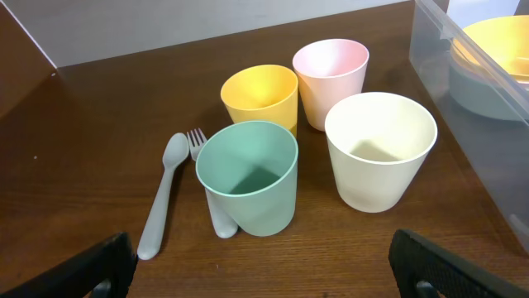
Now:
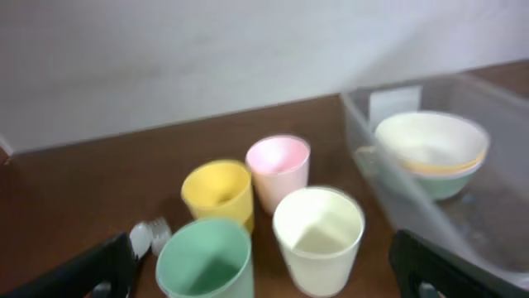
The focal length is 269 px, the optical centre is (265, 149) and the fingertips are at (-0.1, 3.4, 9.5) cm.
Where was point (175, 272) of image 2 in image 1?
[214, 174]
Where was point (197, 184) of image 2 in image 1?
[238, 87]
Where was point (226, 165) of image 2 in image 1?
[271, 67]
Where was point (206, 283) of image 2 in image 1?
[247, 186]
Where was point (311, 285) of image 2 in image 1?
[362, 196]
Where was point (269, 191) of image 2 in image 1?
[318, 98]
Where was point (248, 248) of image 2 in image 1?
[295, 151]
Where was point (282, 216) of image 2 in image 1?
[335, 120]
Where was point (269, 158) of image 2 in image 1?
[320, 61]
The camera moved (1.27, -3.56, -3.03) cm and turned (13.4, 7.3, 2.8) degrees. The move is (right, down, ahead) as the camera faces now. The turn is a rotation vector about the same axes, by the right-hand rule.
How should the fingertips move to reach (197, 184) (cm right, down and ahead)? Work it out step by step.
Same point in image 1: (238, 87)
Lens distortion: small
Without the rotation = (238, 87) rotated by (-13.4, -7.3, -2.8) degrees = (202, 153)
Disparity in y = 153 − 184 = -31 px
Pixels from centre = 153 − 149 = 4 px
Depth = (focal length × move down − pixels from centre × move ahead) ÷ disparity = (269 × (-3.56) − 4 × (-3.03)) ÷ (-31) = (-957.64 − (-12.12)) ÷ (-31) = -945.52 ÷ (-31) = 30.5 cm
Right of the camera = (x − centre x) × depth ÷ focal length = (197 − 265) × 30.5 ÷ 269 = -7.7 cm
Down from the camera = (y − centre y) × depth ÷ focal length = (184 − 149) × 30.5 ÷ 269 = 4.0 cm
From the fingertips = (right, down, depth) − fingertips = (-7.7, 4.0, 30.5) − (-0.1, 3.4, 9.5) = (-7.6, 0.6, 21.0) cm
Between the fingers? no
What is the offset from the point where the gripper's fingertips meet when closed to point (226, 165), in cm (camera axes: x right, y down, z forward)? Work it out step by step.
Same point in image 1: (271, 67)
Lens distortion: small
Without the rotation = (271, 67) rotated by (-13.4, -7.3, -2.8) degrees = (235, 133)
Disparity in y = 133 − 165 = -32 px
Pixels from centre = 133 − 149 = -16 px
Depth = (focal length × move down − pixels from centre × move ahead) ÷ disparity = (269 × (-3.56) − (-16) × (-3.03)) ÷ (-32) = (-957.64 − 48.48) ÷ (-32) = -1006.12 ÷ (-32) = 31.4 cm
Right of the camera = (x − centre x) × depth ÷ focal length = (226 − 265) × 31.4 ÷ 269 = -4.6 cm
Down from the camera = (y − centre y) × depth ÷ focal length = (165 − 149) × 31.4 ÷ 269 = 1.9 cm
From the fingertips = (right, down, depth) − fingertips = (-4.6, 1.9, 31.4) − (-0.1, 3.4, 9.5) = (-4.5, -1.5, 21.9) cm
Between the fingers? no
